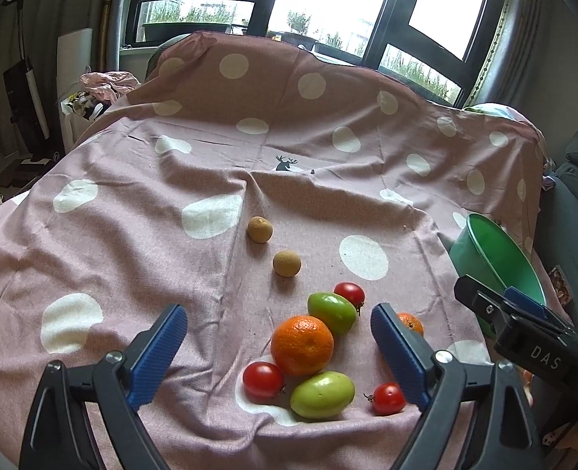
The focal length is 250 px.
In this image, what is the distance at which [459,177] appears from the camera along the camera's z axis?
51.7cm

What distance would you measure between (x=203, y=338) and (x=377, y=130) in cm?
54.4

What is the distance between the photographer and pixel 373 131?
19.82 inches

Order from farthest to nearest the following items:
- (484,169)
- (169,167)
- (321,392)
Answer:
(484,169) > (169,167) > (321,392)

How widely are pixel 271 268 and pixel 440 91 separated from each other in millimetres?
1570

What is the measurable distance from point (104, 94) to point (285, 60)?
0.439 m

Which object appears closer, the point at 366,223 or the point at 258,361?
the point at 258,361

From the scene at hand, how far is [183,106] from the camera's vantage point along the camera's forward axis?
1.457ft

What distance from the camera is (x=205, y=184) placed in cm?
27.0

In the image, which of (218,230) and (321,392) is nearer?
(321,392)

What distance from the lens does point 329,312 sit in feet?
0.615

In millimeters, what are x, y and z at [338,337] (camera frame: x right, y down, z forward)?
(45, 90, 200)

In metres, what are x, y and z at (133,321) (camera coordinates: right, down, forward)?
(-0.119, 0.066, 0.152)

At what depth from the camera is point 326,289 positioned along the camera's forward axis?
236mm

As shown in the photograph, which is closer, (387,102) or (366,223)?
(366,223)

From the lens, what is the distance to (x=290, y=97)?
49.1 centimetres

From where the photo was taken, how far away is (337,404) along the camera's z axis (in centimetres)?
13.1

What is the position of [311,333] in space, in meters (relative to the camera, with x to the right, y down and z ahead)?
(0.015, 0.066, 0.154)

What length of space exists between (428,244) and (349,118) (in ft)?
1.125

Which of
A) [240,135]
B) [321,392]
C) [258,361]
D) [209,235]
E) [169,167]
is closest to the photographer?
[321,392]

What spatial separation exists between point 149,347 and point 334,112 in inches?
21.90

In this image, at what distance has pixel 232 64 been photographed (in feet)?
1.487

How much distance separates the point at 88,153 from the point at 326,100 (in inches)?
19.45
